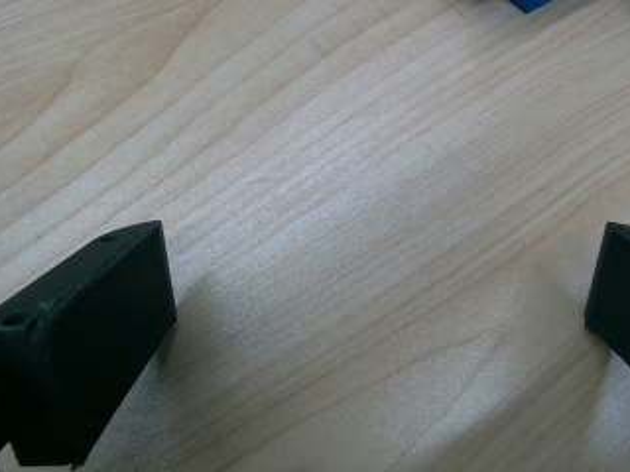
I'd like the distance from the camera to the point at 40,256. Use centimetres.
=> 10.6 cm
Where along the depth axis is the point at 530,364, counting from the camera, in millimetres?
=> 88 mm
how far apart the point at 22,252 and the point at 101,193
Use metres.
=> 0.022 m
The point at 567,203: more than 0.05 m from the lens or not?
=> Yes
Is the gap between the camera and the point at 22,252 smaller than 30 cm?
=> Yes
